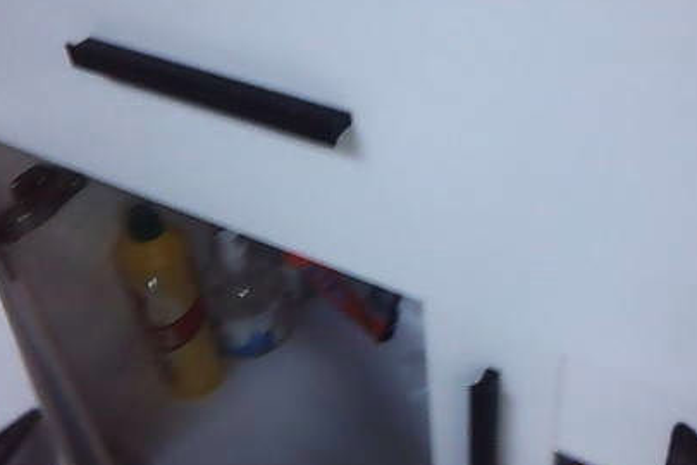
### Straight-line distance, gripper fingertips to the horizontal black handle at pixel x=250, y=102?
Roughly 245 mm.

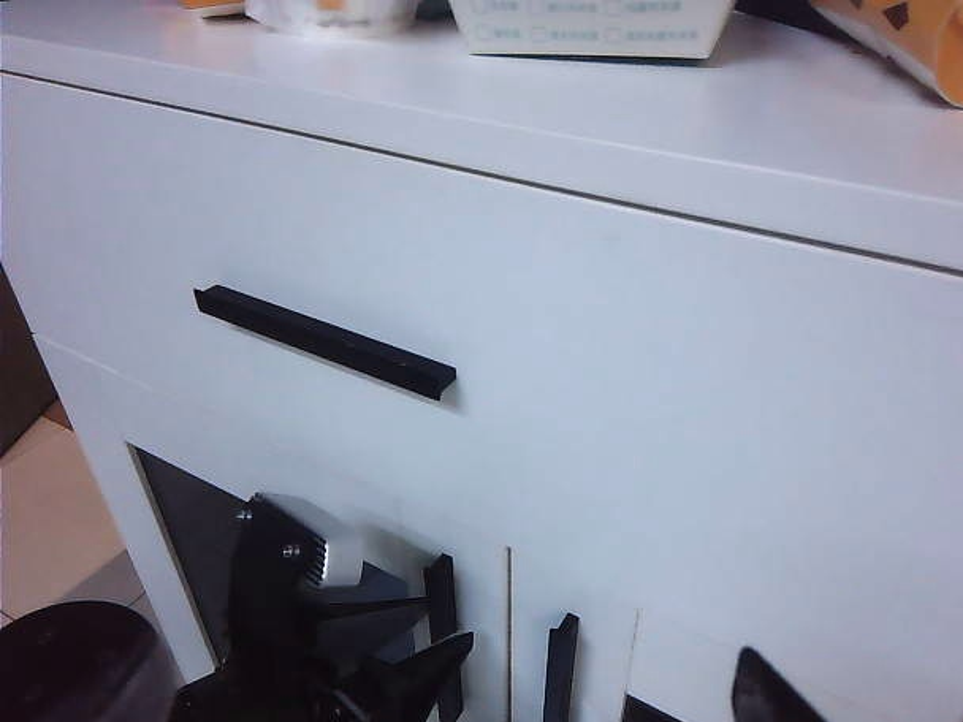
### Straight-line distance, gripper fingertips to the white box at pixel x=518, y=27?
Roughly 278 mm.

